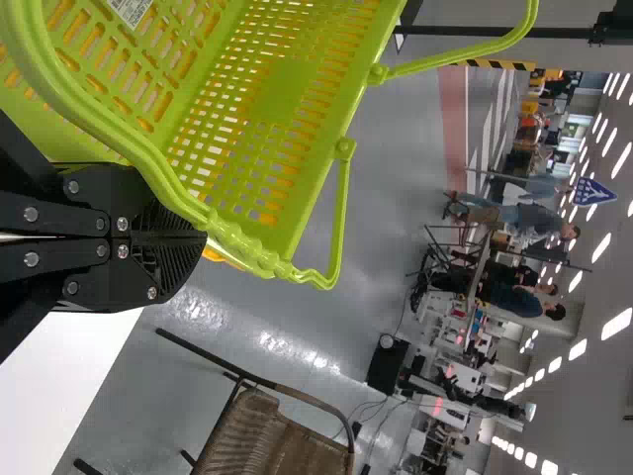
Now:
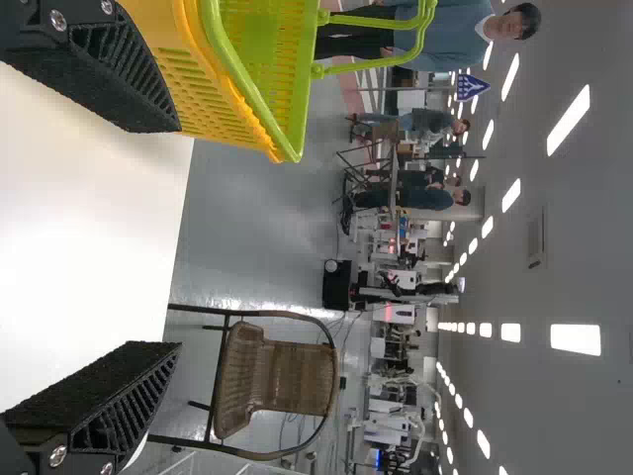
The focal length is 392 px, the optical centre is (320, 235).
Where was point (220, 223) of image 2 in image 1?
hidden
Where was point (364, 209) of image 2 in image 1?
[439, 290]
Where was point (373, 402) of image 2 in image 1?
out of view
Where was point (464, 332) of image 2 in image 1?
[522, 460]
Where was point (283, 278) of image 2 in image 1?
[329, 341]
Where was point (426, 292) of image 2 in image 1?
[486, 407]
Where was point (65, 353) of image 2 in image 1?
out of view
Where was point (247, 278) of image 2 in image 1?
[289, 333]
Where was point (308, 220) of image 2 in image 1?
[374, 287]
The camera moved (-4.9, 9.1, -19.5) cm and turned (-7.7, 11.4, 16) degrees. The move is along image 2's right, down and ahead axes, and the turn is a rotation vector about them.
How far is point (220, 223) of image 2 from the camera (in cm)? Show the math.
Same point in image 1: hidden, so can't triangulate
Depth by eye: about 219.2 cm
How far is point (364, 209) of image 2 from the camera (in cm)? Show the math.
Same point in image 1: (439, 290)
Lens distortion: small
With the camera's turn undone = (439, 290) rotated by (7.7, -11.4, -16) degrees = (361, 214)
Shift in y = 214 - 209 = 5 px, too small to triangulate
Depth by eye: about 614.0 cm
